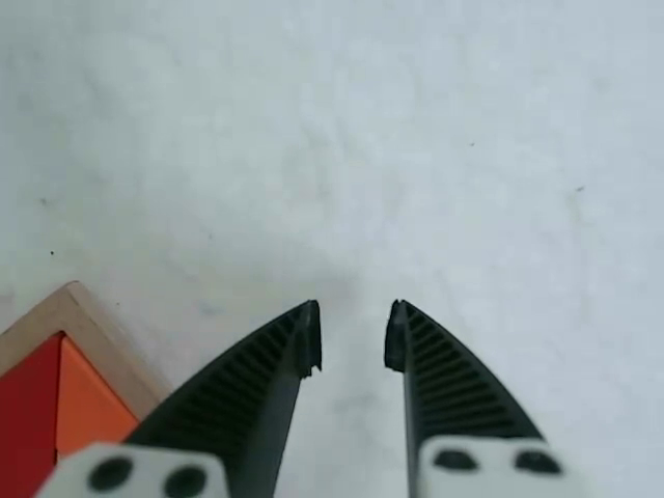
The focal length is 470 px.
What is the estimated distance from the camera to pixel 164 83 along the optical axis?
130mm

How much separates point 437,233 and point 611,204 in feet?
0.169

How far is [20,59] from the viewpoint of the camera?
129 millimetres

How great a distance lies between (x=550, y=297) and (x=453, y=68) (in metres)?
0.073

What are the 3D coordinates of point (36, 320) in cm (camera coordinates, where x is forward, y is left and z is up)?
(13.5, 8.9, -2.0)

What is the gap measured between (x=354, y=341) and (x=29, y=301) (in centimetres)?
9.8

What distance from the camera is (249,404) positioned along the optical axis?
0.087 metres

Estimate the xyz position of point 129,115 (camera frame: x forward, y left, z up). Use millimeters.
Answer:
(132, 60, 37)

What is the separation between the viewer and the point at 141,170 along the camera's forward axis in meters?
0.134

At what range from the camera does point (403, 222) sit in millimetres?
138

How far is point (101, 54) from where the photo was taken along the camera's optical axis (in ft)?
0.423

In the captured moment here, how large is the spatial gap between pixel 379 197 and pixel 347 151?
1.6 centimetres

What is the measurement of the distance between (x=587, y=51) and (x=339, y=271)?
9.3cm

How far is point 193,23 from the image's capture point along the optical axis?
12.8cm

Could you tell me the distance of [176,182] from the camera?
135 mm

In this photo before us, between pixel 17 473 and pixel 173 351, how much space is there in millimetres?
61

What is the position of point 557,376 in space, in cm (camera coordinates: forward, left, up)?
(14.7, -6.6, -4.0)

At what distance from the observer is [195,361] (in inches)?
5.67
